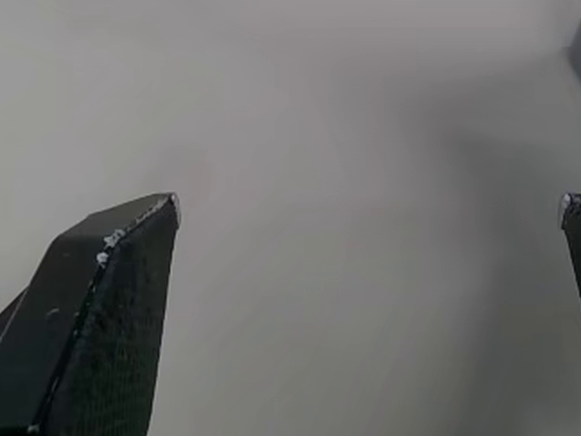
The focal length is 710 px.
Which has the larger distance to the camera, point (339, 390) or point (142, 230)?
point (339, 390)
How far does the camera sit from point (207, 140)? Give it in cm.
12.2
Which sits further from the lens, point (135, 262) or point (121, 162)?
point (121, 162)
